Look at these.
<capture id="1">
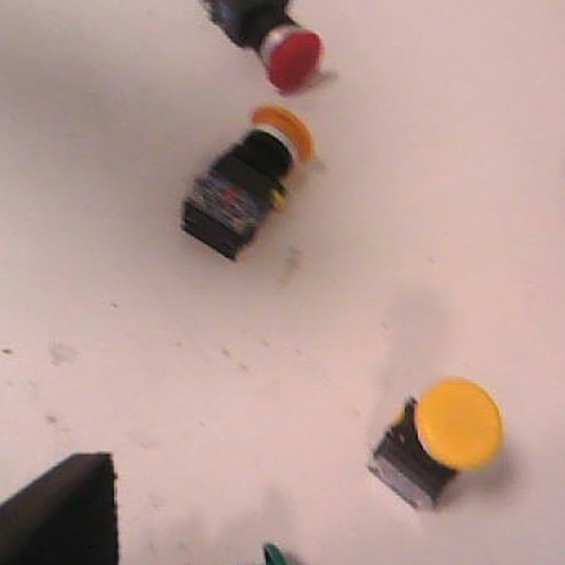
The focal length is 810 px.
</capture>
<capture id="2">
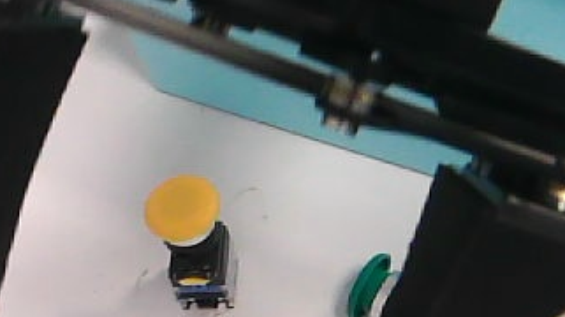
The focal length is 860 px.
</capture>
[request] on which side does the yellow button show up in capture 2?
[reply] left
